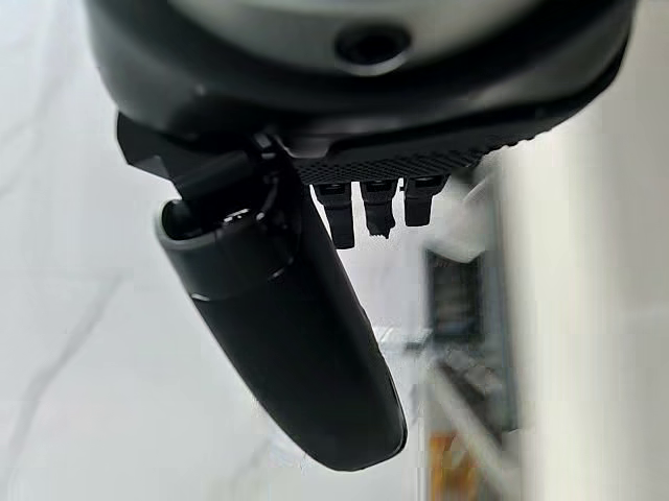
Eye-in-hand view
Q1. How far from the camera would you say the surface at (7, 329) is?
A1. 69.4 cm

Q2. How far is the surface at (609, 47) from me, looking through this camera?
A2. 4.2 cm

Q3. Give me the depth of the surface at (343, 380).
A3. 7.3 cm

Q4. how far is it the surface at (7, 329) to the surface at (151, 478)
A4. 46.2 cm

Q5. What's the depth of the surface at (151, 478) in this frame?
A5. 66.9 cm

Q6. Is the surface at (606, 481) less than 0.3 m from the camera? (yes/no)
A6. yes

